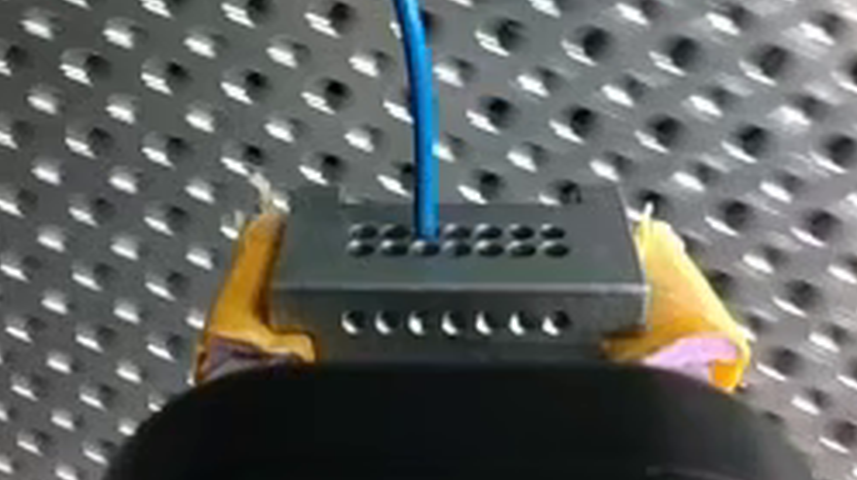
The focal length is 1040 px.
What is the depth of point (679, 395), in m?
0.08
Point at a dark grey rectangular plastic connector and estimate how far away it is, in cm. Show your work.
Position in the image: (513, 291)
Opposite edges: (274, 276), (644, 276)
Size in the image = 644 - 274 = 370 px
Real size ≈ 4.0 cm
Distance = focal length × real size / size in the image = 1040 × 4.0 / 370 = 11.2 cm
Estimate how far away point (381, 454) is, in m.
0.07
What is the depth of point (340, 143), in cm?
25.6
